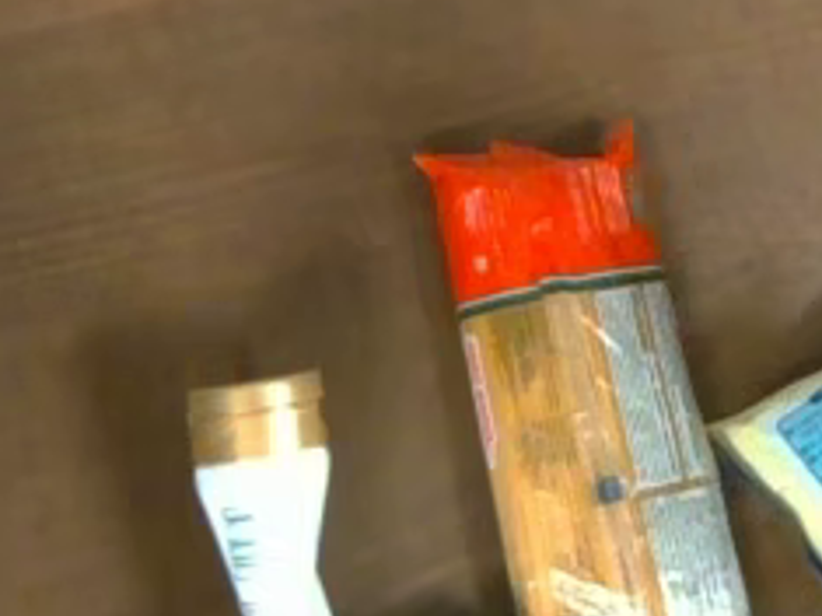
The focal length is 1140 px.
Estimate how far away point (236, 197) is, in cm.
46.5
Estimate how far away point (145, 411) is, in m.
0.436
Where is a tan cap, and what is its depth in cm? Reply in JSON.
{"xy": [250, 421], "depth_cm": 38.7}
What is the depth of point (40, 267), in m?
0.445
